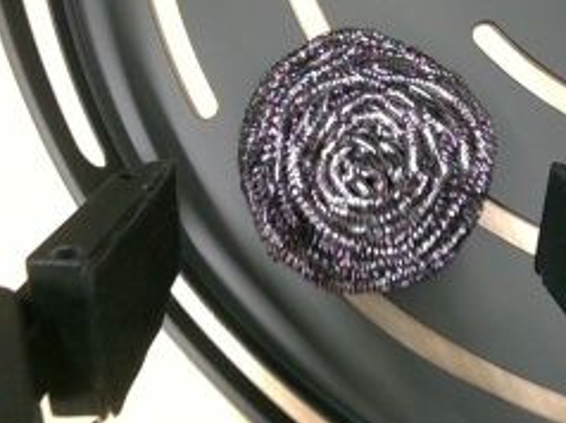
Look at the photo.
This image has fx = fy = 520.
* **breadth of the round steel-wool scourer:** 5.8 cm
